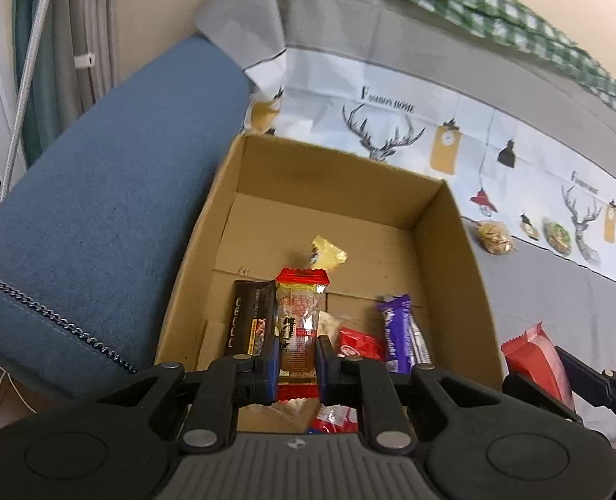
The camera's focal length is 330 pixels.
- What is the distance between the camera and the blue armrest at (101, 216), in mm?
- 222 mm
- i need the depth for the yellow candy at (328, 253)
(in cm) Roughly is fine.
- 35 cm
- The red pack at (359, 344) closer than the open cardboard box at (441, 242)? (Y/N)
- Y
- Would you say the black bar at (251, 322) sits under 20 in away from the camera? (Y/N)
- Y
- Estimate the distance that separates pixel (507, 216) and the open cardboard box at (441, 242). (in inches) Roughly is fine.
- 15 in
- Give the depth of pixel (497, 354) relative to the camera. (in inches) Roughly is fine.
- 10 in
